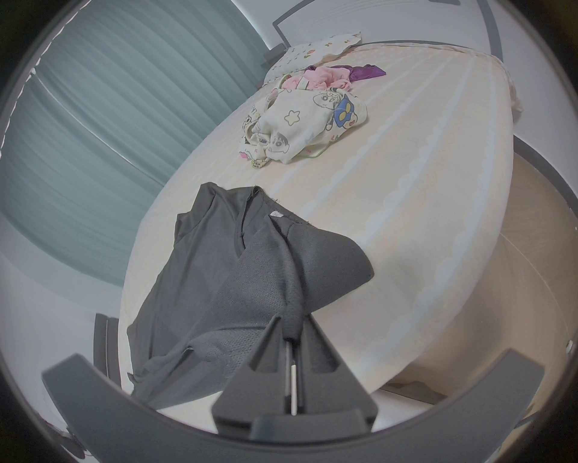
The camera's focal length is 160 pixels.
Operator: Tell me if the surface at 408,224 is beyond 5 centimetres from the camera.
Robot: yep
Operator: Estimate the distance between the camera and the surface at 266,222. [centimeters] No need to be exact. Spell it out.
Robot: eighteen centimetres
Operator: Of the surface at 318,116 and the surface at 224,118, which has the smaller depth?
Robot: the surface at 318,116
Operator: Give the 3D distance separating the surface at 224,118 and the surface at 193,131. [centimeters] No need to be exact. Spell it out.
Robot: thirty-two centimetres
